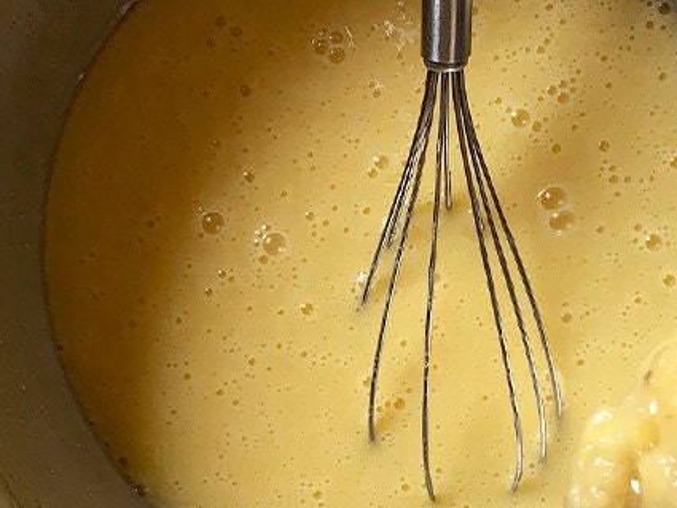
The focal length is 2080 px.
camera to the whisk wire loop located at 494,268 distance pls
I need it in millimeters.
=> 572 millimeters
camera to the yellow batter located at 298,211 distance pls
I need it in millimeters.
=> 574 millimeters
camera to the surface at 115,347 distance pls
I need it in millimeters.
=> 576 millimeters
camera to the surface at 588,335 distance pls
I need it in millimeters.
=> 567 millimeters
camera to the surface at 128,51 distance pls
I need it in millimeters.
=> 582 millimeters
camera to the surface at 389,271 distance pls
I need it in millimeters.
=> 573 millimeters
